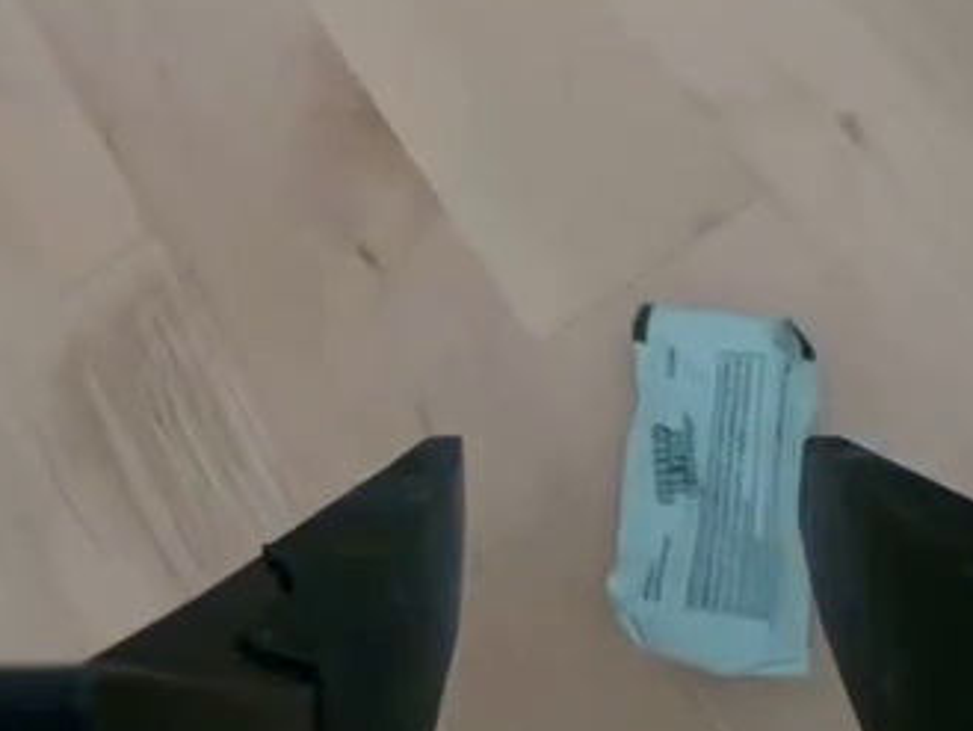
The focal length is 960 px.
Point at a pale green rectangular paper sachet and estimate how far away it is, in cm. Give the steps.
Location: (714, 569)
Edges: (708, 671), (720, 313)
Span in pixels = sqrt((720 - 708)^2 + (671 - 313)^2) = 358 px
Actual span: about 5.8 cm
Depth = focal length * actual span / span in pixels = 960 * 5.8 / 358 = 15.6 cm
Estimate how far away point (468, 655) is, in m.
0.158
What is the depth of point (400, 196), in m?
0.174
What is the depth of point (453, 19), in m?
0.179
